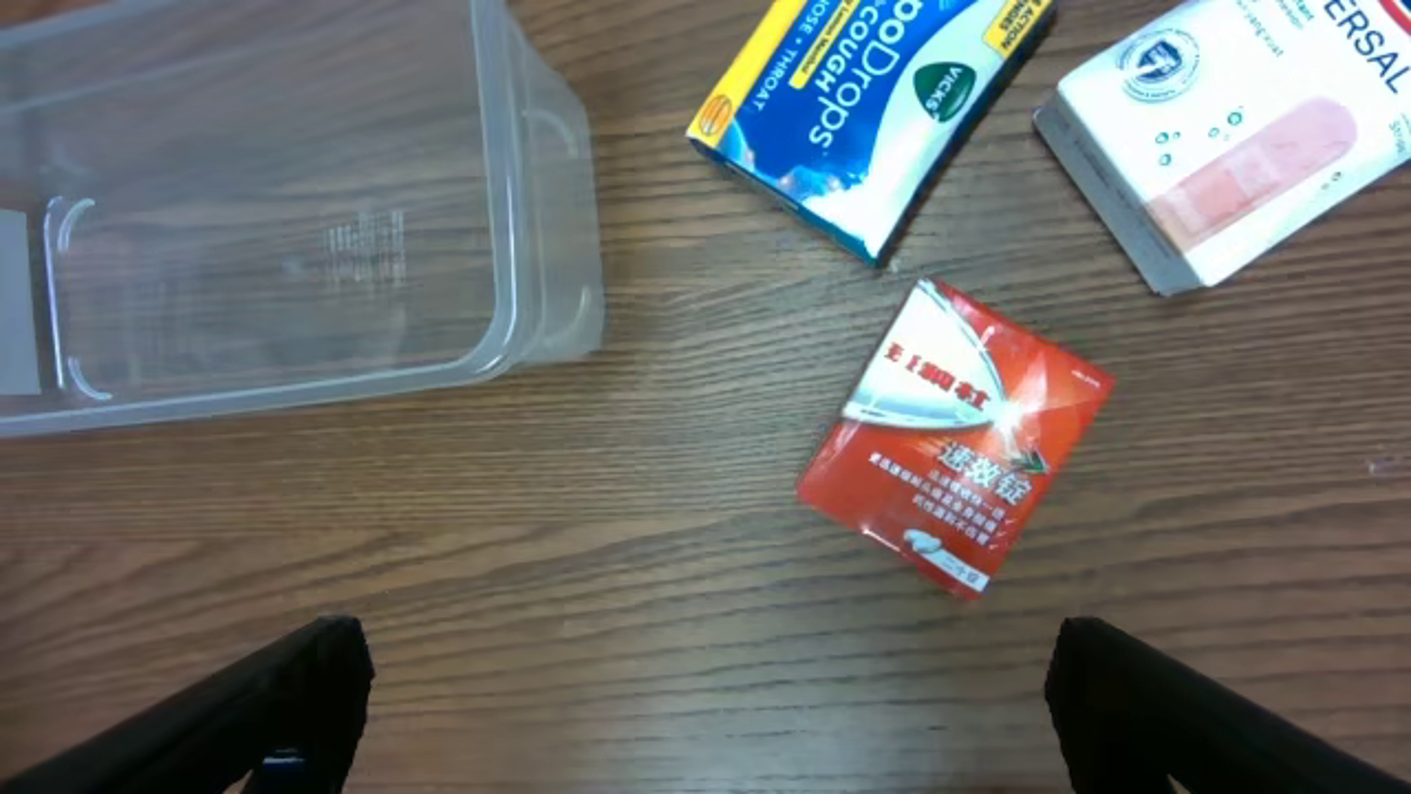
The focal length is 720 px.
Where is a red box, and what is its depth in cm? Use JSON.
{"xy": [973, 406], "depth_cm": 23.2}
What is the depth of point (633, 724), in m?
0.30
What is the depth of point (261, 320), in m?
0.33
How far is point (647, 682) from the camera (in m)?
0.29
